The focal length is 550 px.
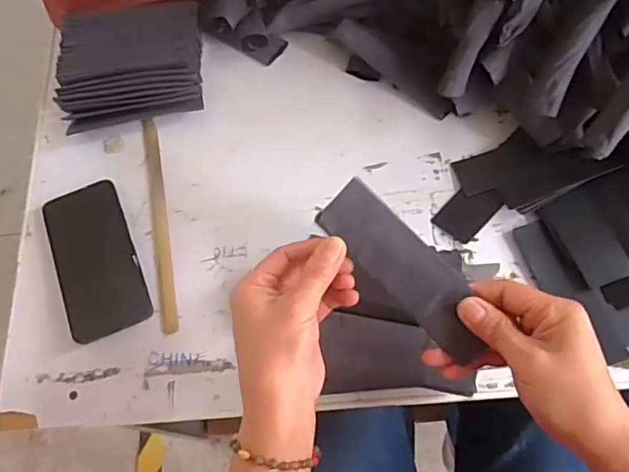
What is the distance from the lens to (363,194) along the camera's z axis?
39.8 centimetres

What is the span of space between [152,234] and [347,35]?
0.299m

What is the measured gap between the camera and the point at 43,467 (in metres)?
1.245

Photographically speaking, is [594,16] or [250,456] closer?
[250,456]

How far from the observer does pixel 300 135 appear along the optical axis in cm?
61.7

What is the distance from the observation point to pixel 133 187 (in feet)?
1.972

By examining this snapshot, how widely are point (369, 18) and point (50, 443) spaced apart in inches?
45.49

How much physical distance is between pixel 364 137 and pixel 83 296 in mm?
335

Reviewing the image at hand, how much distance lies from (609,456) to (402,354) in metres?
0.173

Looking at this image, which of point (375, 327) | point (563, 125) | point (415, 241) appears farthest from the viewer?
point (563, 125)

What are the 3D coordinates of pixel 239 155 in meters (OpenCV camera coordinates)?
(-0.083, -0.090, 0.614)

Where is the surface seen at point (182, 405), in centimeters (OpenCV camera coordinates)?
(-12.1, 15.6, 51.0)

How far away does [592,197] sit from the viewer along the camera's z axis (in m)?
0.554

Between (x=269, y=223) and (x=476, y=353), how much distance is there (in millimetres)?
267

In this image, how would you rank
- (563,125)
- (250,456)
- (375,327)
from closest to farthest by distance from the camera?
(250,456)
(375,327)
(563,125)

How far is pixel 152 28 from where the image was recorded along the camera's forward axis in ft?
2.066

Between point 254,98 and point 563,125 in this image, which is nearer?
point 563,125

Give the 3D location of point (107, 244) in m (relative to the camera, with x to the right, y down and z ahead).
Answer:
(-0.209, 0.009, 0.558)

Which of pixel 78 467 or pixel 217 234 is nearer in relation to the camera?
pixel 217 234

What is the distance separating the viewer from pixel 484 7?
526 mm

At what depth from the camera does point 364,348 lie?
1.593ft

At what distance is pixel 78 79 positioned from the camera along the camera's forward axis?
612 mm

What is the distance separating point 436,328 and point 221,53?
432mm
